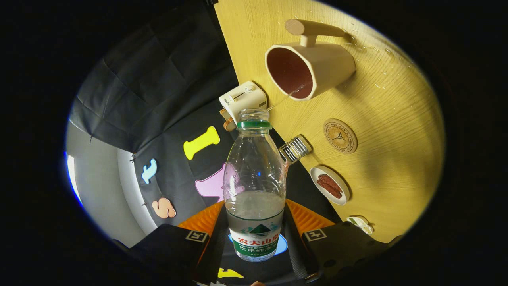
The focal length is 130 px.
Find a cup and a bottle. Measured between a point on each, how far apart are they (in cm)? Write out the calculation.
Cup: at (309, 66), depth: about 9.4 cm
Bottle: at (254, 177), depth: about 10.0 cm
Offset across the image: about 12.7 cm
Depth offset = 10.0 - 9.4 = 0.6 cm
Total distance = sqrt(offset across the image^2 + depth offset^2) = sqrt(12.7^2 + 0.6^2) = 12.7 cm
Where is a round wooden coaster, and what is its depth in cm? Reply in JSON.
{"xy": [339, 134], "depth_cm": 26.8}
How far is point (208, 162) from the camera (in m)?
0.77
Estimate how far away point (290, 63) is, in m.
0.15
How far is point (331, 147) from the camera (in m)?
0.33
